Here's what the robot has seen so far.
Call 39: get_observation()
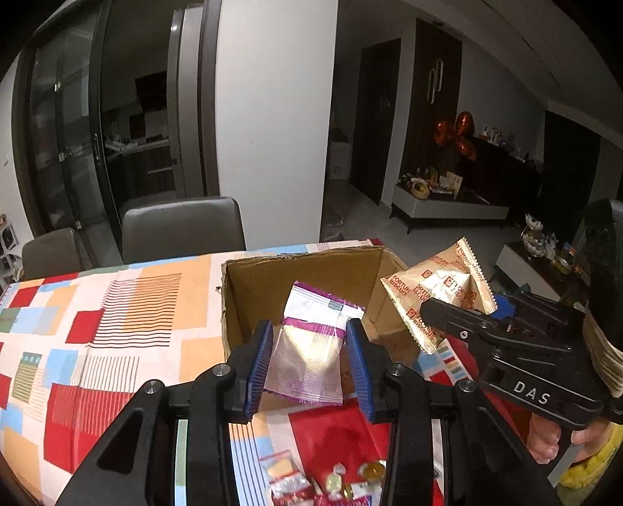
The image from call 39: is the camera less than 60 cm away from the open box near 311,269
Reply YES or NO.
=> YES.
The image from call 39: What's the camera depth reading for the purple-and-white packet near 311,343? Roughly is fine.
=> The estimated depth of the purple-and-white packet near 311,343 from the camera is 12 cm.
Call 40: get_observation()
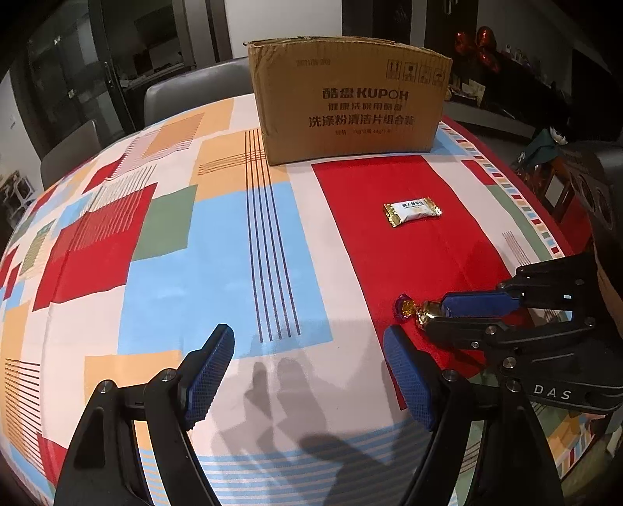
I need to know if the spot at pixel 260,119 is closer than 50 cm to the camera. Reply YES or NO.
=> YES.
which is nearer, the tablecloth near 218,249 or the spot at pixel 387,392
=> The nearer to the camera, of the tablecloth near 218,249 and the spot at pixel 387,392, is the spot at pixel 387,392.
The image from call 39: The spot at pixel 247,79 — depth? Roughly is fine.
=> The z-distance from the camera to the spot at pixel 247,79 is 89 cm.
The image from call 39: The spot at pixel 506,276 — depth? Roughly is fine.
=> The camera sees the spot at pixel 506,276 at a depth of 157 cm.
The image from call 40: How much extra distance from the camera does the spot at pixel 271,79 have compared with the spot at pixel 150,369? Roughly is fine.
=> Along the optical axis, the spot at pixel 271,79 is offset behind the spot at pixel 150,369 by 4 cm.
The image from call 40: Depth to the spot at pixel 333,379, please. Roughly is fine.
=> The spot at pixel 333,379 lies at roughly 14 cm from the camera.
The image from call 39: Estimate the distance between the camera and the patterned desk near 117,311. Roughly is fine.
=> From the lens, the patterned desk near 117,311 is about 38 cm away.
